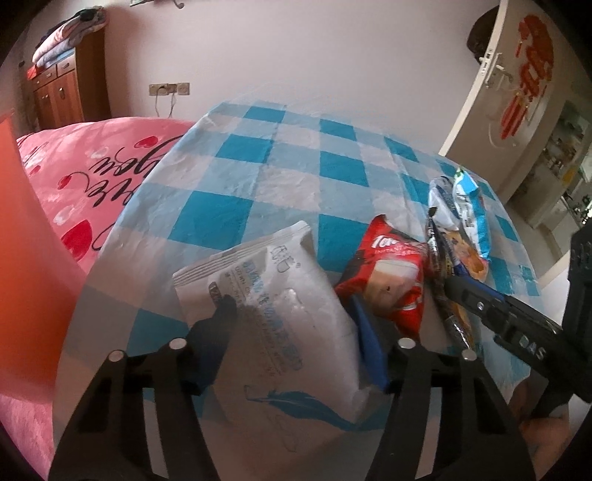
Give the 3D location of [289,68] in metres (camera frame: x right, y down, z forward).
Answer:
(-0.019, -0.983, 1.018)

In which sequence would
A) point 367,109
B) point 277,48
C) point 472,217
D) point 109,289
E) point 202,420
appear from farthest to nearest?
point 367,109
point 277,48
point 472,217
point 109,289
point 202,420

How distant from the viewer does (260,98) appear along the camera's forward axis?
1.187 meters

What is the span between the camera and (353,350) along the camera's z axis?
0.091 m

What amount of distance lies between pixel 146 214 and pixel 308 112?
0.308 metres

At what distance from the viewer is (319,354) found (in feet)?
0.312

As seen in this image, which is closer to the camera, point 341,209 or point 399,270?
point 399,270

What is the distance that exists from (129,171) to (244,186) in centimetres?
31.4

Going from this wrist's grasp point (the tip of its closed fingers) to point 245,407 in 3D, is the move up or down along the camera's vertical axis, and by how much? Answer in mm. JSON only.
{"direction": "down", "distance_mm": 51}

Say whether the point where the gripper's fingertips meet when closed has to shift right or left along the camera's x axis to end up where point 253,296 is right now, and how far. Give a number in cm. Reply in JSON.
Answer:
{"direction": "left", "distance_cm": 2.0}

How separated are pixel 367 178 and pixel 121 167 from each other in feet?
1.472

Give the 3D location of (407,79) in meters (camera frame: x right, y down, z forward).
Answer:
(0.658, -0.931, 0.931)

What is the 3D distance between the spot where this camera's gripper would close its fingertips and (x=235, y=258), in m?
0.042

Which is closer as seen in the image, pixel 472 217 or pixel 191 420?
pixel 191 420

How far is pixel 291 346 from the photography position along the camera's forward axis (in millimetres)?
100

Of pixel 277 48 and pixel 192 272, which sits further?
pixel 277 48

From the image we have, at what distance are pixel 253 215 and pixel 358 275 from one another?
0.097 meters

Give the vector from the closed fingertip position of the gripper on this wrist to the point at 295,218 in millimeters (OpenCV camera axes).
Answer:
(3, -54, 58)

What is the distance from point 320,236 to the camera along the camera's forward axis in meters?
0.182

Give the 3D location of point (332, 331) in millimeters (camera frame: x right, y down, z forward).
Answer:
(18, 41, 97)

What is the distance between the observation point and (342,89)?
3.536 feet

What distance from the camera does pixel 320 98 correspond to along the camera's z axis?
45.22 inches

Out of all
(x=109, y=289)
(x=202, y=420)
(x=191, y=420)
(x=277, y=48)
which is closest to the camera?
(x=191, y=420)

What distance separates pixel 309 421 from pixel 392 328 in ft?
0.227

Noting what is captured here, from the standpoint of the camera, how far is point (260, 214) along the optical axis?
0.606ft

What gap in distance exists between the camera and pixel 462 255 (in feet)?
0.603

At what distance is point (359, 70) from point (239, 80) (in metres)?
0.706
